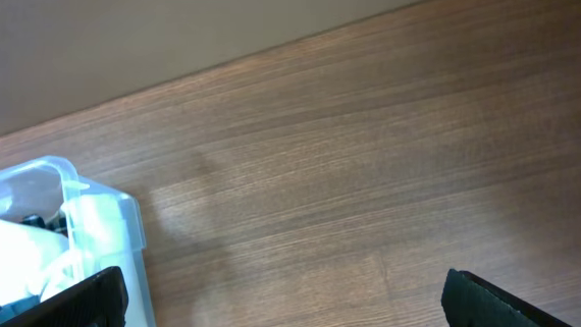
Find the depth of the surface at (506, 282). Report lengths in centimetres. Digits only.
=> 35.7
So how far is the surface at (506, 282) from the surface at (173, 18) (centimetres)? Digits only.
=> 45.5
At what distance from the camera does the surface at (574, 21) appear (centimetres)? Digits only.
=> 40.8
the depth at the surface at (23, 226) (centimetres)? Digits only.
=> 32.4
Report the depth value at the surface at (5, 301). Report lengths in centimetres. Digits only.
=> 29.9
how far apart the surface at (23, 226) and the surface at (574, 21)
Report lengths in centimetres. Digits only.
=> 66.8
How far is the surface at (43, 199) to the surface at (232, 19) (centimetres)? Digits only.
=> 27.8
